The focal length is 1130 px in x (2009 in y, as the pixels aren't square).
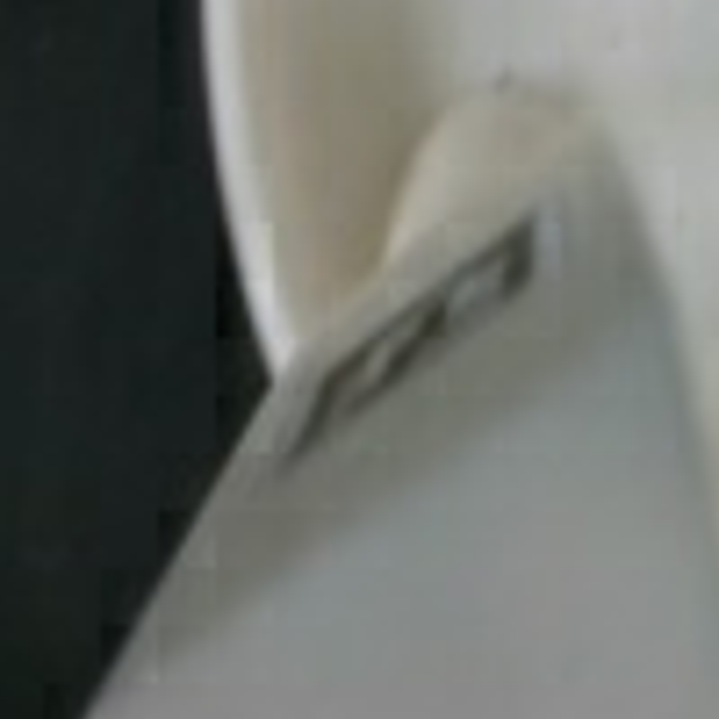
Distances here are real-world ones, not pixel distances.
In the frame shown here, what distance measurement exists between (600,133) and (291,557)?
0.267 ft

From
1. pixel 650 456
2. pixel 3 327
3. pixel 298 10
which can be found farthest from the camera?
pixel 3 327

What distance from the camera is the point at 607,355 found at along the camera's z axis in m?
0.060

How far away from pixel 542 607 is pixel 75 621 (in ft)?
0.424

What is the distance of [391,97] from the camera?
15.2cm

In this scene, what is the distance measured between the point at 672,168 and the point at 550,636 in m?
0.093

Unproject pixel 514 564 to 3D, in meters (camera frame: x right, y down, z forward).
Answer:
(0.009, 0.006, 0.063)

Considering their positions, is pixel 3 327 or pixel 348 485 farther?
pixel 3 327

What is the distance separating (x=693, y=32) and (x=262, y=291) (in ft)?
0.193

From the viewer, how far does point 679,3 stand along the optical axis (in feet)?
0.469

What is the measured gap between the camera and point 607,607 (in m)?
0.063

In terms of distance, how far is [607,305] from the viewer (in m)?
0.063

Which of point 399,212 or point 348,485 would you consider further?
point 399,212

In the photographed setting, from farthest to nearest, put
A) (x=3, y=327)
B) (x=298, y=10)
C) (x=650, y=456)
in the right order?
(x=3, y=327)
(x=298, y=10)
(x=650, y=456)

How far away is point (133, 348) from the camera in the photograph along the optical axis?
0.167 m

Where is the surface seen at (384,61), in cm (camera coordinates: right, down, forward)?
(0.3, -2.2, 15.0)

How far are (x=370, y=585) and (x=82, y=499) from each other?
11.8cm

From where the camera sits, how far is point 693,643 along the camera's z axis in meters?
0.063

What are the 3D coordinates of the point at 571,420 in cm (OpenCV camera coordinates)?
(1.1, 0.2, 6.1)

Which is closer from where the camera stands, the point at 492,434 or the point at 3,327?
the point at 492,434

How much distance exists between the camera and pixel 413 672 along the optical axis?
0.212 feet

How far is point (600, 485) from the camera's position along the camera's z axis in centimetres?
6.1
